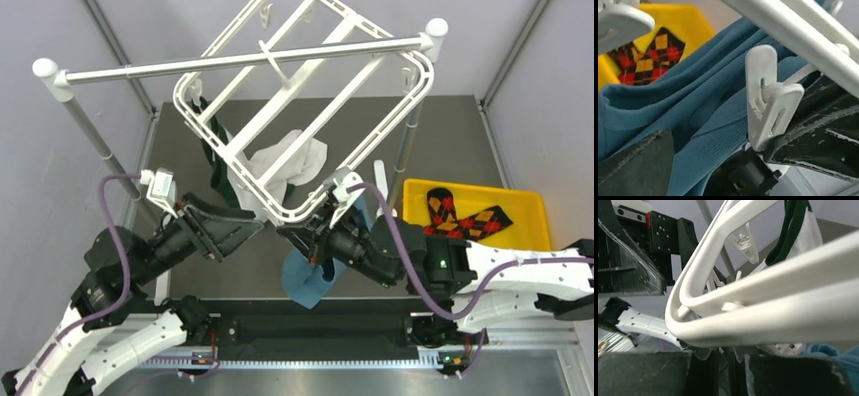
[request] Tell me the distance from the viewpoint to the small white clip near (769, 98).
[reply] 17 centimetres
[request] Tell me the distance from the camera to the spot at pixel (647, 153).
[reply] 12 centimetres
[request] Determine the additional camera distance of the spot at pixel (687, 16) over the spot at pixel (858, 86).
[reply] 76 centimetres
